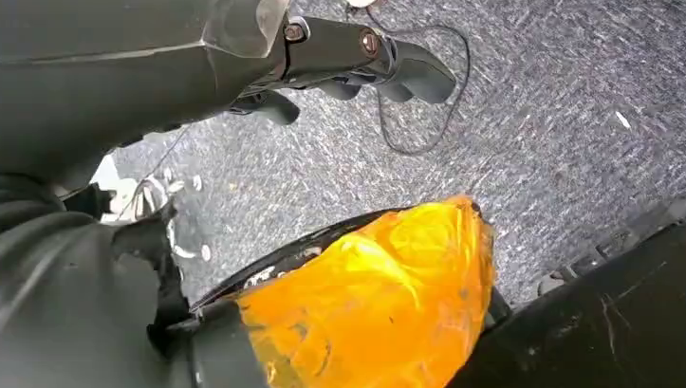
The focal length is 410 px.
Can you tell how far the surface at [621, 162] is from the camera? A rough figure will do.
About 19 in.
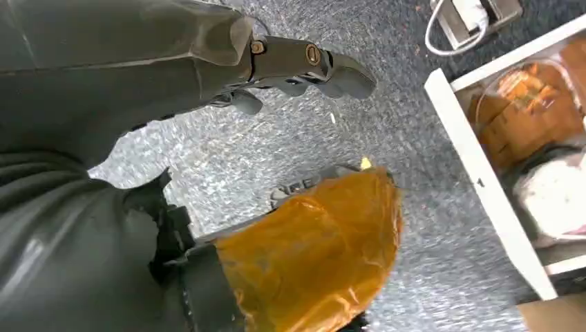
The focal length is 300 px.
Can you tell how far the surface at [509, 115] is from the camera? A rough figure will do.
About 21 in.
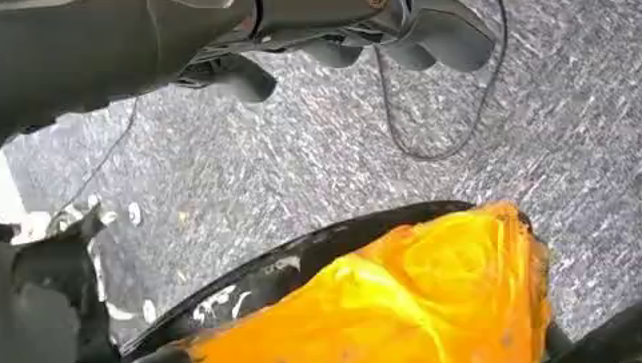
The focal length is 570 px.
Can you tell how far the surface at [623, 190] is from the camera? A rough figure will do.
About 21 in.
